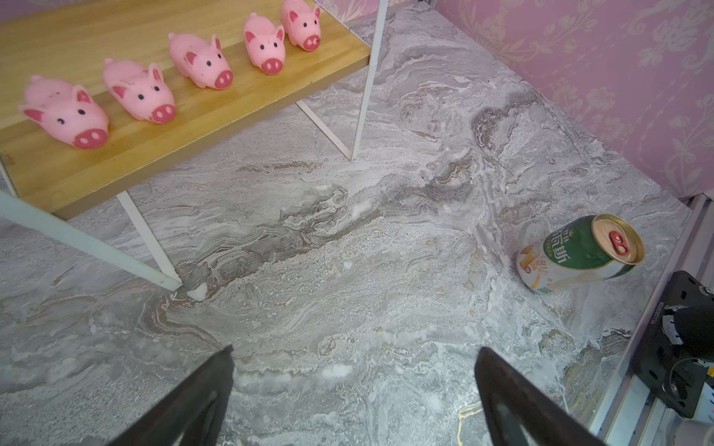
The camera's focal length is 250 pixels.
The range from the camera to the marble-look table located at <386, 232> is 14 inches.
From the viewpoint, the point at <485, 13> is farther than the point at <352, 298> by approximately 12 inches.
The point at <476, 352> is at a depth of 12 inches.
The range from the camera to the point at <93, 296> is 11 inches.
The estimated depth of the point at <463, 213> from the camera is 15 inches.
